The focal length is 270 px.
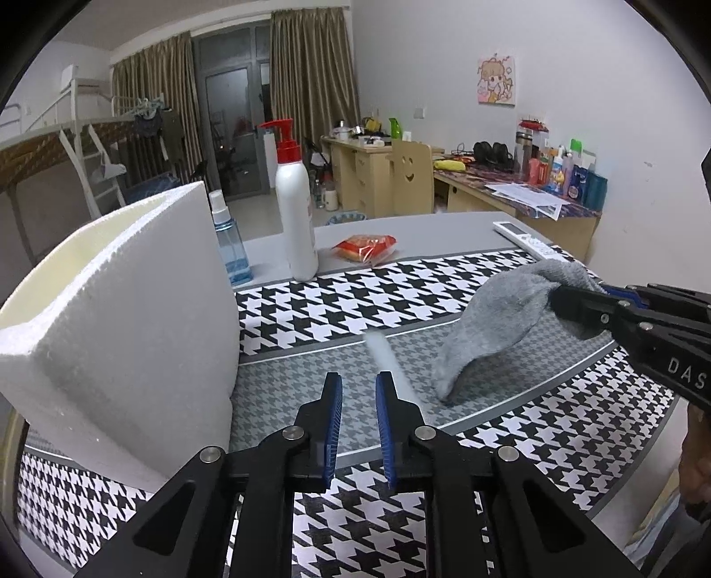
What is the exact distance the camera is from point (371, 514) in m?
0.139

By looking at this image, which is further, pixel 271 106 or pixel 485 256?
pixel 271 106

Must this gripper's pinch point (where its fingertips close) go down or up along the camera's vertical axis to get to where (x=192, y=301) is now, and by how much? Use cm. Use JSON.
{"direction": "up", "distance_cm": 4.0}

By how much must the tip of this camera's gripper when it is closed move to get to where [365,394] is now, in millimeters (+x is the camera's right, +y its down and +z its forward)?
(7, 33, 84)

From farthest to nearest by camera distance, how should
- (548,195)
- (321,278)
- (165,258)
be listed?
(548,195) → (321,278) → (165,258)

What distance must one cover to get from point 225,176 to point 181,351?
12.842 ft

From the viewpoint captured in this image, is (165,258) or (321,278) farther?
(321,278)

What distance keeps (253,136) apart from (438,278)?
3.736 m

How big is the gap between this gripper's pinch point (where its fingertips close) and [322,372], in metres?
0.109

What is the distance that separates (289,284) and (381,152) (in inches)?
61.39

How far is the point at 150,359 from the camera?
99 millimetres

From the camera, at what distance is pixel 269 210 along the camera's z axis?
281.6cm

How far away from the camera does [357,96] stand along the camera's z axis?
275.6 cm

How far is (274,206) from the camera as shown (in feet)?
9.589

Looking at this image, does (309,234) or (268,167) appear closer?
(309,234)

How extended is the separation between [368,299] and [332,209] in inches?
99.62

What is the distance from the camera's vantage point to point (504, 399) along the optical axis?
0.651ft

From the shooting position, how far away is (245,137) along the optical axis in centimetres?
288.6

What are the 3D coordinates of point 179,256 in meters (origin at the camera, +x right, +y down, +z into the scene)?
(-0.107, -0.032, 0.137)

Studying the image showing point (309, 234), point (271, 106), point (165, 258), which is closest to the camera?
point (165, 258)

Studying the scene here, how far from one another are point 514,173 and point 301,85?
305.2 centimetres

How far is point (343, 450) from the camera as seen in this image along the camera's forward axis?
0.580 feet

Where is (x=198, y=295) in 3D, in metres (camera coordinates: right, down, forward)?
(-0.107, -0.010, 0.161)

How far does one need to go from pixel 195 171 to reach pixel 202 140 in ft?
3.940

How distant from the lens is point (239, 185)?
3258 mm

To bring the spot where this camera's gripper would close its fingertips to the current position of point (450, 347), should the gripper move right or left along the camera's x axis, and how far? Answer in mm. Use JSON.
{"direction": "right", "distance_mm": 65}

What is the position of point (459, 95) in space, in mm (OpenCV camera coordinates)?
(638, -1344, 1232)
